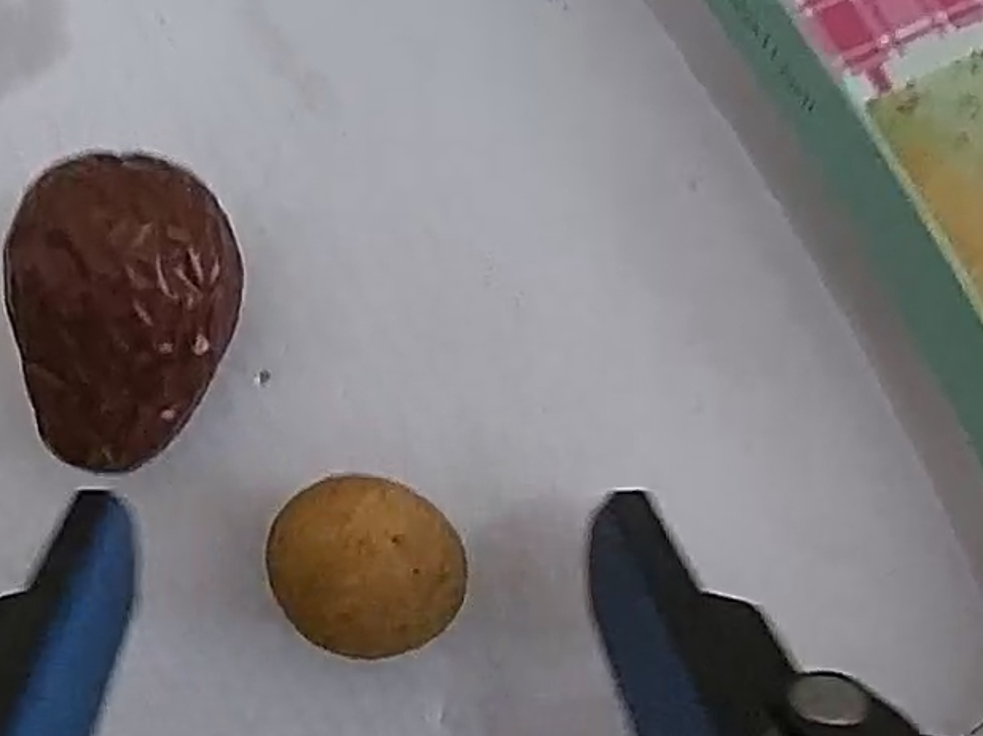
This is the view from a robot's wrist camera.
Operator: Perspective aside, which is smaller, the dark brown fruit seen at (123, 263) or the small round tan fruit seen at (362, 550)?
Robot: the small round tan fruit
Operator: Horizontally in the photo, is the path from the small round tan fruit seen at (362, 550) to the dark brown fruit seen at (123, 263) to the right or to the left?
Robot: left
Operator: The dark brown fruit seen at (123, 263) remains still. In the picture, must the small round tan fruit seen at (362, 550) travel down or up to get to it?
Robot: up
